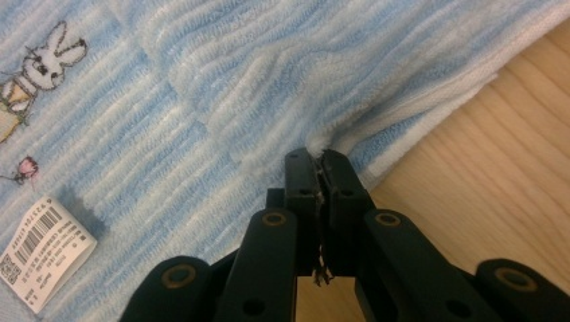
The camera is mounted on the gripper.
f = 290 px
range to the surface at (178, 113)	4 in
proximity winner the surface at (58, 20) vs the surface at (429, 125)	The surface at (429, 125)
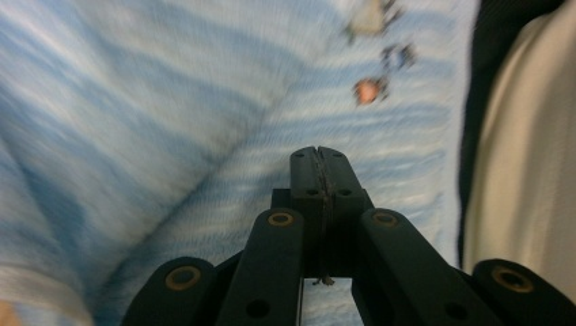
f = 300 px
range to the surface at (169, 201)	5 in
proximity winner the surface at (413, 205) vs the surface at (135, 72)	The surface at (135, 72)
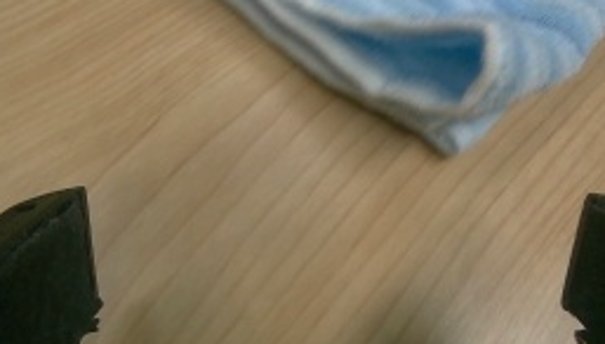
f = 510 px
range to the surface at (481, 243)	5 in
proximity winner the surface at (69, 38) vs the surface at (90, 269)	The surface at (90, 269)
